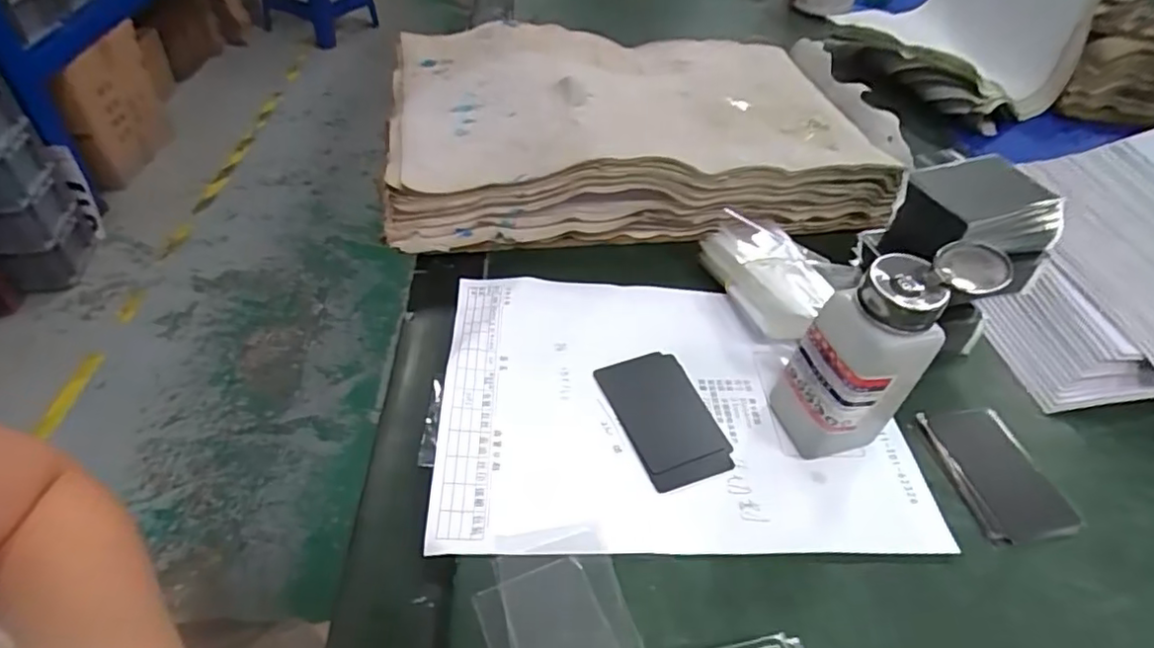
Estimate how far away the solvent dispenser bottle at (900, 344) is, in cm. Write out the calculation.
Endpoints: (984, 243), (800, 456)
Actual size ≈ 16.3 cm
Size in pixels = sqrt((984 - 800)^2 + (456 - 243)^2) = 281 px
Focal length ≈ 620 px
Depth = focal length * actual size / size in pixels = 620 * 16.3 / 281 = 36.0 cm
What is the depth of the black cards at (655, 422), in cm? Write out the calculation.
Endpoints: (632, 358), (701, 481)
Actual size ≈ 9.1 cm
Size in pixels = sqrt((701 - 632)^2 + (481 - 358)^2) = 141 px
Depth = focal length * actual size / size in pixels = 620 * 9.1 / 141 = 40.0 cm
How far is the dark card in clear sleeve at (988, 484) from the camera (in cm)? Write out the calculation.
Endpoints: (916, 413), (1080, 528)
Actual size ≈ 12.6 cm
Size in pixels = sqrt((1080 - 916)^2 + (528 - 413)^2) = 200 px
Depth = focal length * actual size / size in pixels = 620 * 12.6 / 200 = 39.1 cm
